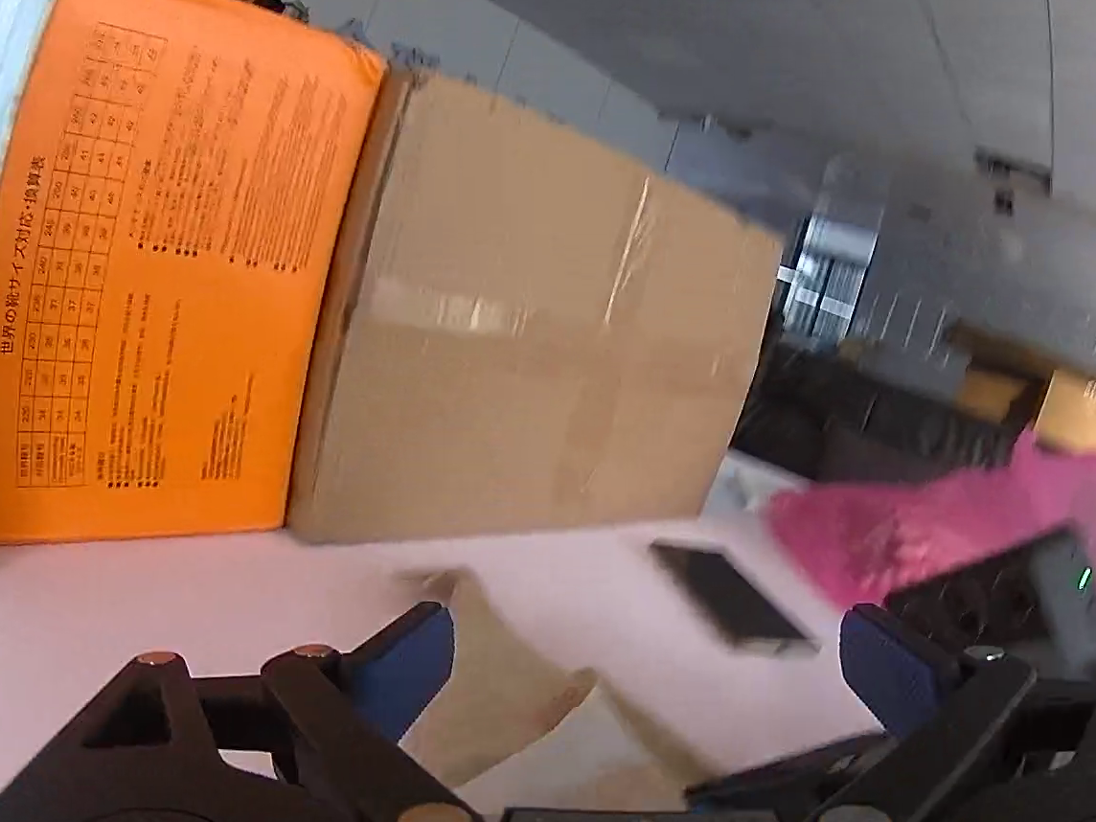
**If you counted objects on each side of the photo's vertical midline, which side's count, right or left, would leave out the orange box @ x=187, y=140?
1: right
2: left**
1: right

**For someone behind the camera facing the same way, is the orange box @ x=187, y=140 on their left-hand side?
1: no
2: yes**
2: yes

